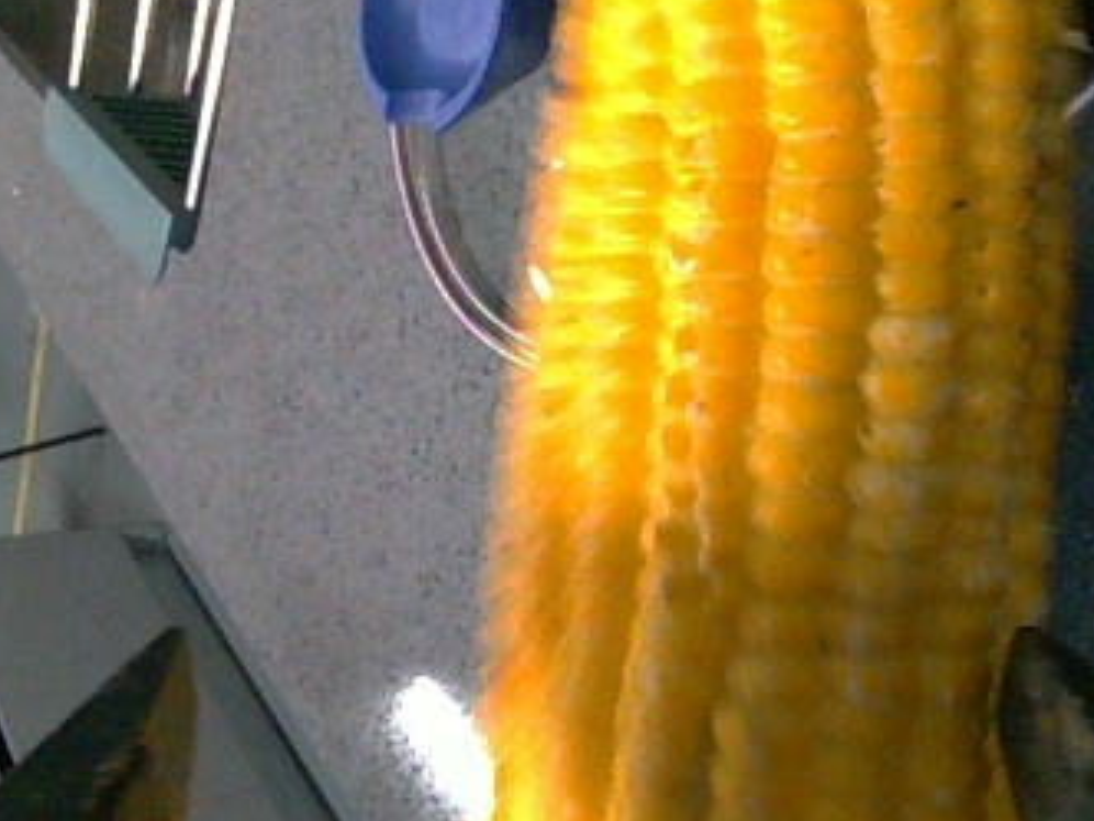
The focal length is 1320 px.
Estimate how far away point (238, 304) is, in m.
0.499
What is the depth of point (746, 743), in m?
0.100
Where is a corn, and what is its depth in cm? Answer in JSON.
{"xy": [779, 466], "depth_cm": 10.3}
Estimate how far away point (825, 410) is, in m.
0.104
